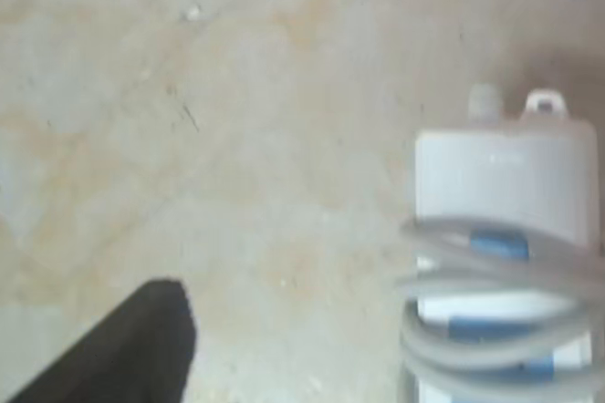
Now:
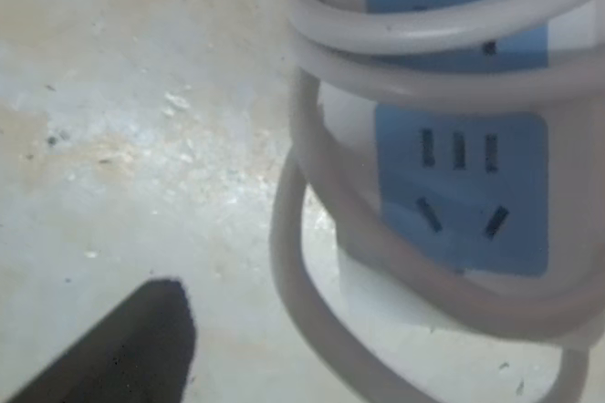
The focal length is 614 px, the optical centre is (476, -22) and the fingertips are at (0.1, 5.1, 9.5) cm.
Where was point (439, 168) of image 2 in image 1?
out of view
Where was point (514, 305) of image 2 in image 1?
out of view
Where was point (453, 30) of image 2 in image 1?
[498, 356]
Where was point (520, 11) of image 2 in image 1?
[537, 344]
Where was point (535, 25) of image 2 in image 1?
[545, 352]
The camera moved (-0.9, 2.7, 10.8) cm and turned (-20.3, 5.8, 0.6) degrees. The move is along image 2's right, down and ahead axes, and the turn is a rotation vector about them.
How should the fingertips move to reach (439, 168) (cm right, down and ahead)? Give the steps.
In image 1: out of view, so can't triangulate
Depth by eye: about 11.6 cm
Right of the camera: about -0.7 cm
Down from the camera: about 3.4 cm
Offset = (right, down, depth) - fingertips = (-0.7, 3.4, 11.6) - (0.1, 5.1, 9.5) = (-0.8, -1.7, 2.1) cm
Between the fingers? no
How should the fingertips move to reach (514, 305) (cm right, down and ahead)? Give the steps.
In image 1: out of view, so can't triangulate
Depth by eye: about 11.1 cm
Right of the camera: about 0.7 cm
Down from the camera: about 5.5 cm
Offset = (right, down, depth) - fingertips = (0.7, 5.5, 11.1) - (0.1, 5.1, 9.5) = (0.6, 0.4, 1.6) cm
Between the fingers? maybe
